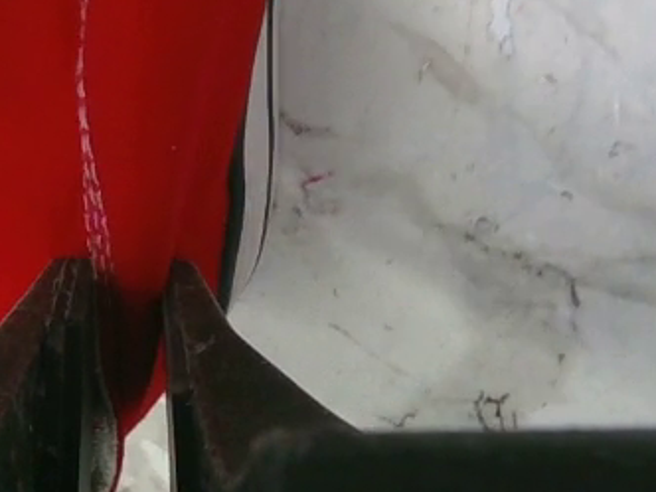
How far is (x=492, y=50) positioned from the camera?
0.151m

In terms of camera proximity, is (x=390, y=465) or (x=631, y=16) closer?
(x=390, y=465)

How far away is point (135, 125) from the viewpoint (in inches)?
4.38

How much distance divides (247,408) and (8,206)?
0.080 m

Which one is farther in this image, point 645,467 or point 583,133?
point 583,133

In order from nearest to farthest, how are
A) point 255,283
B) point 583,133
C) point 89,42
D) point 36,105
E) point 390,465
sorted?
point 390,465, point 89,42, point 36,105, point 583,133, point 255,283

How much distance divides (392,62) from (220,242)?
0.147 ft

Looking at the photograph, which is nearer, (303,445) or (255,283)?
(303,445)

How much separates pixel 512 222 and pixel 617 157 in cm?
2.2

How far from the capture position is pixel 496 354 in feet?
0.607

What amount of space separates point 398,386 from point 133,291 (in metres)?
0.085

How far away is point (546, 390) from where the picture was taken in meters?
0.186

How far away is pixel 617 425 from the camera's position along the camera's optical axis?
18.7cm

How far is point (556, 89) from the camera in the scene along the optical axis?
15.2cm

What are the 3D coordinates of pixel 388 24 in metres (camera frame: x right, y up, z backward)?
(0.010, 0.039, -0.153)

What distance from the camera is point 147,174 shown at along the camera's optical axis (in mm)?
117

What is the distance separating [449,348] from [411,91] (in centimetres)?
5.7

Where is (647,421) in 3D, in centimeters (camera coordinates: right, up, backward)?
(6.0, -3.3, -18.4)

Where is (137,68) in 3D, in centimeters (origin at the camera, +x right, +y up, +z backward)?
(-2.4, 2.3, -10.6)

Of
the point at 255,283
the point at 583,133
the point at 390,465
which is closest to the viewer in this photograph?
the point at 390,465

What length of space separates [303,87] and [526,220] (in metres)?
0.047

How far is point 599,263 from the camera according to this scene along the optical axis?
0.168 metres

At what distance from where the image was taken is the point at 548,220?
0.166m
